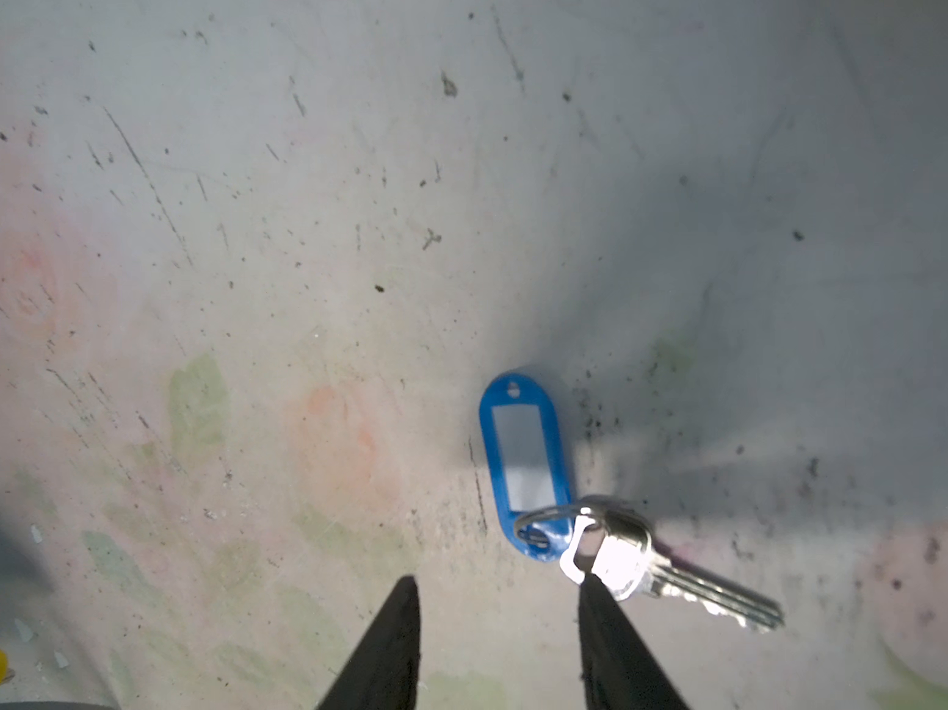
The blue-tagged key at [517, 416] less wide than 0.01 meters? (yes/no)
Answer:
No.
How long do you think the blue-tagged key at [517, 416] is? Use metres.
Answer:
0.05
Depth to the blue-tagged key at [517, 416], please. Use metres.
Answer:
0.11
